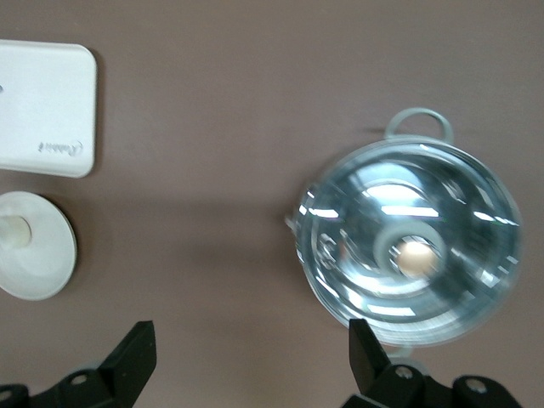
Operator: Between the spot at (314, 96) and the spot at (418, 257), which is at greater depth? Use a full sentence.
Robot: Of the spot at (314, 96) and the spot at (418, 257), the one with the larger depth is the spot at (314, 96).
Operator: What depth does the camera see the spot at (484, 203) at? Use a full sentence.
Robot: The range from the camera to the spot at (484, 203) is 38.1 cm.
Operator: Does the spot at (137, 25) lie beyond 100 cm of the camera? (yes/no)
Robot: no
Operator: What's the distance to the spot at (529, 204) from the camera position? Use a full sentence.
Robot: From the viewpoint of this photo, the spot at (529, 204) is 46.6 cm away.
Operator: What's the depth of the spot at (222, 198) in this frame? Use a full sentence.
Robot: The distance from the camera to the spot at (222, 198) comes out to 53.9 cm.
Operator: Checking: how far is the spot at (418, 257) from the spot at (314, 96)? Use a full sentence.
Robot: distance from the spot at (418, 257) to the spot at (314, 96) is roughly 28.5 cm
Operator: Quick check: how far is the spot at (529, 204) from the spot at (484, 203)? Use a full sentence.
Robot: A straight line from the spot at (529, 204) to the spot at (484, 203) would be 14.6 cm long.
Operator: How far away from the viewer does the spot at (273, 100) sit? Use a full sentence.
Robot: In camera coordinates, the spot at (273, 100) has a depth of 50.6 cm.
